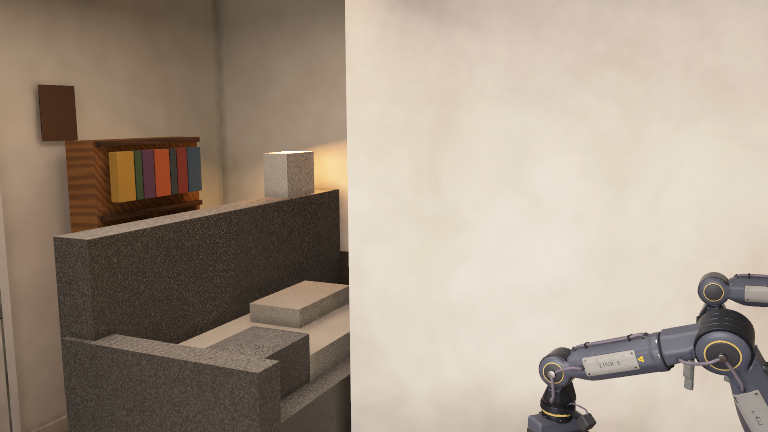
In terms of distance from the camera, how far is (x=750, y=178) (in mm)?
2330

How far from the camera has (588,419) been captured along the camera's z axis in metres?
1.33

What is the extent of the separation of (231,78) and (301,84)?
588mm

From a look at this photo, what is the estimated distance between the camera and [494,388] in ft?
9.22

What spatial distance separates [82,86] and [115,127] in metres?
0.33

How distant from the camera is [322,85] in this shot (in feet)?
15.57

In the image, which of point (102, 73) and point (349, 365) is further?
point (102, 73)

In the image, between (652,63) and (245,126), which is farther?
(245,126)

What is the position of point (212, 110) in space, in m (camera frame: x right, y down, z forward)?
(-1.234, -0.759, 5.051)

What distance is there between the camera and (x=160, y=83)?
14.968 ft

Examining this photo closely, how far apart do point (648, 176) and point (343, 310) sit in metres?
1.91

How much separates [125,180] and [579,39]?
8.223ft

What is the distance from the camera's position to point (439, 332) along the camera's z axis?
2.88 meters

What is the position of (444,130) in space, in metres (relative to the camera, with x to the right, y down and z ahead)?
(0.238, -0.336, 2.758)

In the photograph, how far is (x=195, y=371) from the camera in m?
2.67

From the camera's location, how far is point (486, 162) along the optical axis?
8.869 feet

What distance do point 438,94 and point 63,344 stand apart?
74.05 inches

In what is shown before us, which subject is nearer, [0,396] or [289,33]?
[0,396]

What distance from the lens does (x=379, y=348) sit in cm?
301.0

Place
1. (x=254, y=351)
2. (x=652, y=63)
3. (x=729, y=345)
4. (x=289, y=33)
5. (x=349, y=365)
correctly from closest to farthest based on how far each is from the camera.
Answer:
(x=729, y=345) → (x=652, y=63) → (x=254, y=351) → (x=349, y=365) → (x=289, y=33)

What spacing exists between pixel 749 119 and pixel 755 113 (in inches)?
1.00

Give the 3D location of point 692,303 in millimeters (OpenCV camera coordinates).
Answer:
(1080, 306, 2457)

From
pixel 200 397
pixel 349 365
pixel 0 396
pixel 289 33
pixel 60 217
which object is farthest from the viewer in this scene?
pixel 289 33
